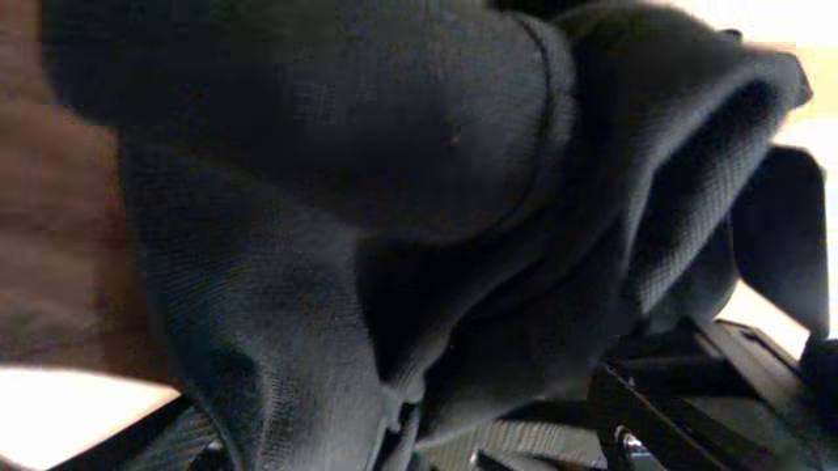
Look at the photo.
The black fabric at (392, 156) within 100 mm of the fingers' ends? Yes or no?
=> yes
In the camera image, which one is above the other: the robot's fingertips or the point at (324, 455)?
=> the robot's fingertips
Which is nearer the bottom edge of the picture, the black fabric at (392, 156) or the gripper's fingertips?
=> the gripper's fingertips
